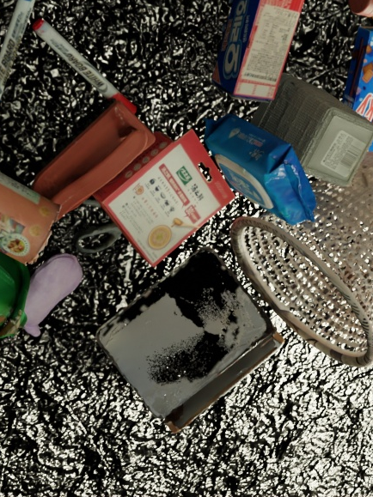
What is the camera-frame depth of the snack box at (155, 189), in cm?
88.4
